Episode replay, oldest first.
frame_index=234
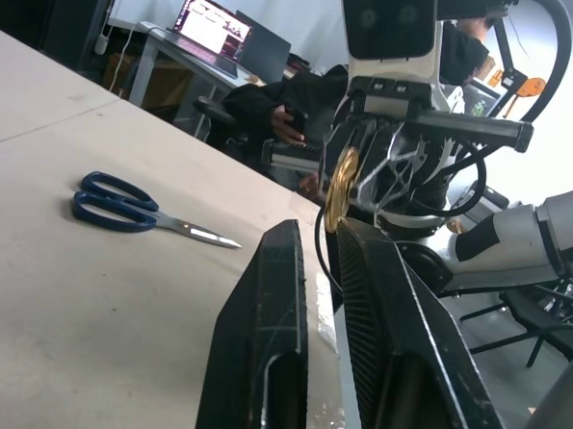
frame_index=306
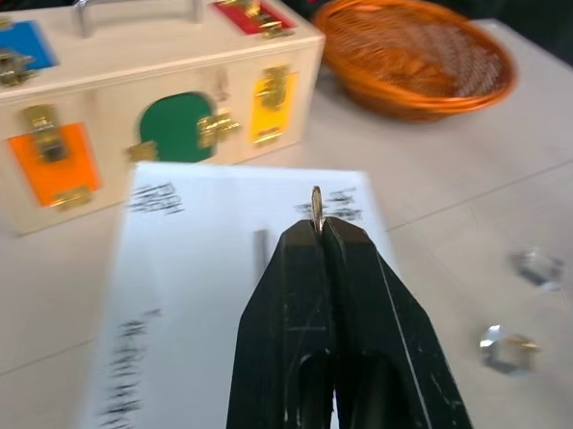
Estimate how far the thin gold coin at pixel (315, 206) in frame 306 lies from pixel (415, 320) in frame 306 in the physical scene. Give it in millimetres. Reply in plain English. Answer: Best guess: 49 millimeters.
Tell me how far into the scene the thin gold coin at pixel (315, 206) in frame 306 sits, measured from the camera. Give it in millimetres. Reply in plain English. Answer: Roughly 107 millimeters.
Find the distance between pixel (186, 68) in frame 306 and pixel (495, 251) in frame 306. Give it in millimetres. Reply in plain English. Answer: Approximately 325 millimeters.
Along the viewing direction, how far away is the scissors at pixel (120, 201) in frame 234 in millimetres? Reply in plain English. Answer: The depth is 369 millimeters.
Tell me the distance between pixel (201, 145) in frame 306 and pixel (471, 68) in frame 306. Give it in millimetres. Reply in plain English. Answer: Roughly 410 millimeters.
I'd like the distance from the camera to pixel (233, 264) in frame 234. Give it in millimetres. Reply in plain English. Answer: It's 394 millimeters away.
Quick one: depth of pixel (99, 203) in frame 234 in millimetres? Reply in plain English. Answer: I'd say 353 millimeters.
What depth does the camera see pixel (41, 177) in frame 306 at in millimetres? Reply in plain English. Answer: The camera is 275 millimeters from pixel (41, 177) in frame 306.
